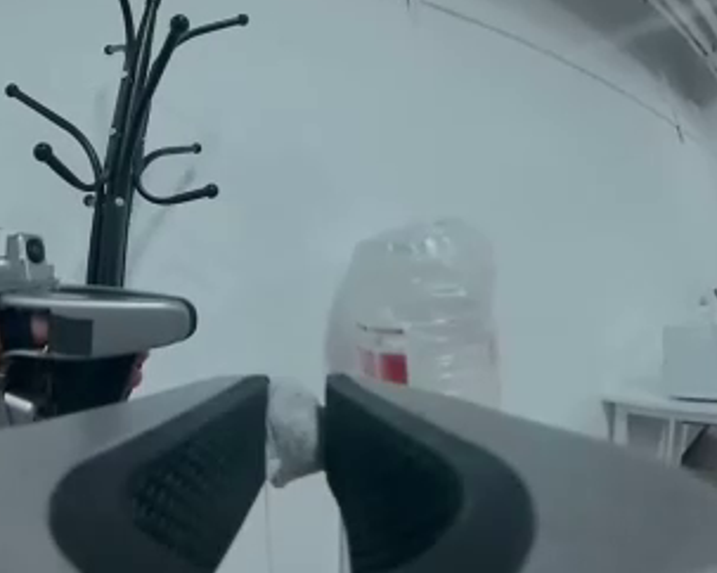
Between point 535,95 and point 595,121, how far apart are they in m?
0.442

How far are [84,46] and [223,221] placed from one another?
1.763 feet

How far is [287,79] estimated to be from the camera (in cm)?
74.5

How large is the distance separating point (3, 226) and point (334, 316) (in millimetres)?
716

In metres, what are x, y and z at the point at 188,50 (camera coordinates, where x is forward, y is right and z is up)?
(0.633, -0.381, 0.531)

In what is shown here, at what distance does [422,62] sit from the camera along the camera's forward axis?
3.088 ft

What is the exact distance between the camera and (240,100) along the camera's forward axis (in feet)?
2.272

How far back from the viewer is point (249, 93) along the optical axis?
0.702m

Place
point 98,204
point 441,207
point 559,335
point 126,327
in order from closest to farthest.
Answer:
point 126,327, point 98,204, point 441,207, point 559,335

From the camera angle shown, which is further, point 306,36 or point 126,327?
point 306,36

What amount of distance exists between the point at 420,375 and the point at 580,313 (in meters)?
0.922

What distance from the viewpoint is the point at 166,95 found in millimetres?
617

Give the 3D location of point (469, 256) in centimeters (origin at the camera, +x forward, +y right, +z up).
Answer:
(59.9, 18.5, 4.5)

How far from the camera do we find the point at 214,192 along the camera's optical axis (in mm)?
453

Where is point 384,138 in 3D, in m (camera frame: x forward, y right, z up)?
(0.863, 0.076, 0.372)

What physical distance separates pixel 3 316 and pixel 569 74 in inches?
75.20

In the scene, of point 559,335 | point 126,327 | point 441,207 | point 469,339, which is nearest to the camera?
point 126,327

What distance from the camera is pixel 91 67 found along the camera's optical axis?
538 mm

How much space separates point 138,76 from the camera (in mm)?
388

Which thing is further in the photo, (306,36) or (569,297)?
(569,297)

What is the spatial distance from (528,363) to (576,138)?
2.972 ft

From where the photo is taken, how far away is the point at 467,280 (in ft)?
1.949

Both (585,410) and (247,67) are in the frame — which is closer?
(247,67)
